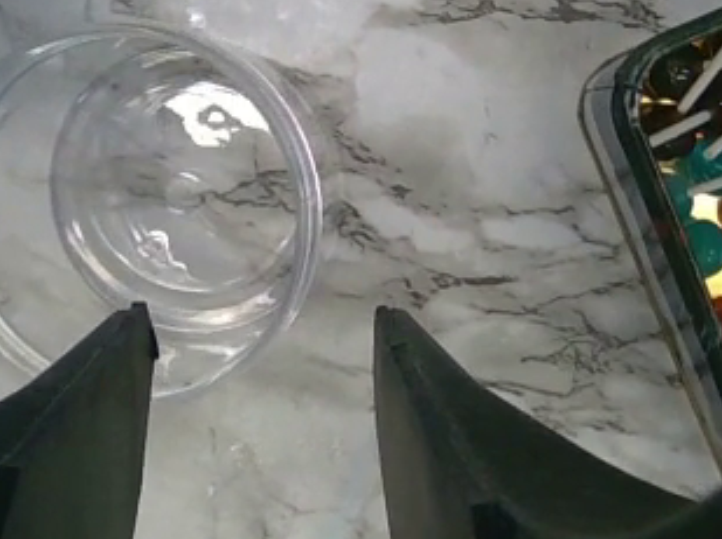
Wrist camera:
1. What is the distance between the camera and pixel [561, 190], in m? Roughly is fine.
Estimated at 0.24 m.
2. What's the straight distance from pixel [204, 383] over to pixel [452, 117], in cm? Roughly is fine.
Around 10 cm, point to point.
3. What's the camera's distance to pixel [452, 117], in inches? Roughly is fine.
The camera is 9 in from pixel [452, 117].
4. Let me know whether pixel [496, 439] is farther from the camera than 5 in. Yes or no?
No
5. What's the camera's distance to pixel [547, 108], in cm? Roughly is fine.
Maybe 23 cm.
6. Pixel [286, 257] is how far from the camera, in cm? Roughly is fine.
The depth is 25 cm.
